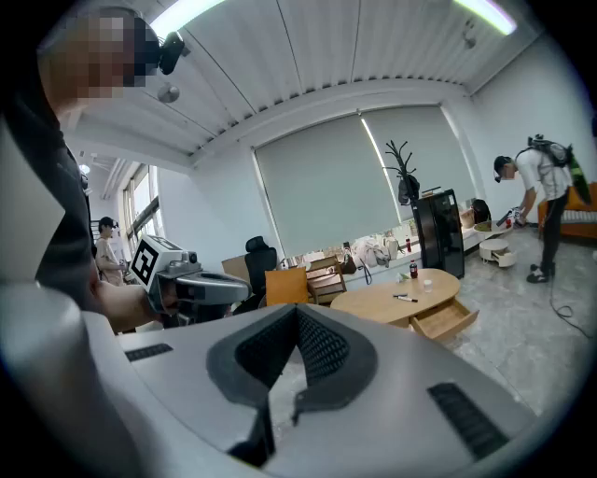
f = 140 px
Question: Tell me the distance from the camera to pixel column 262, row 113. Answer in feet. Just the number.
Answer: 5.4

Question: At what distance from the camera does pixel column 338, row 224 appear in feet? Just the number.
Answer: 6.3

Question: How far does the camera sit from pixel column 272, row 169 in feet? Just the number.
Answer: 6.6

Question: Compared with pixel column 177, row 187, is pixel column 181, row 159 farther from the camera?
Answer: no

Question: From where this photo was taken, how far away is pixel column 325, row 274 in feet? Just the number.
Answer: 6.0

Question: From where this photo was taken, how far away is pixel column 354, row 204 in feet? Just the number.
Answer: 6.1

